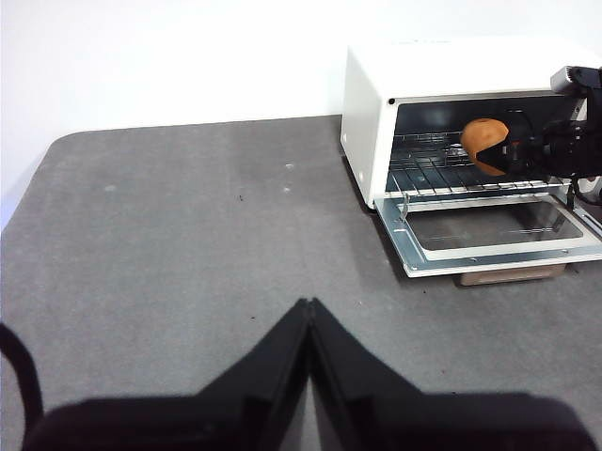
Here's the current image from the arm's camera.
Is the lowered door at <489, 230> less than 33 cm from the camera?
no

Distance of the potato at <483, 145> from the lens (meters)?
0.591 m

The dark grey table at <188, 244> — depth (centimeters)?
60.1 cm

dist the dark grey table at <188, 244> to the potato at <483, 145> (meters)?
0.433 m

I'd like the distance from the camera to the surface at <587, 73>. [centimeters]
46.5 cm

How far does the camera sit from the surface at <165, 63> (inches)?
31.4 in

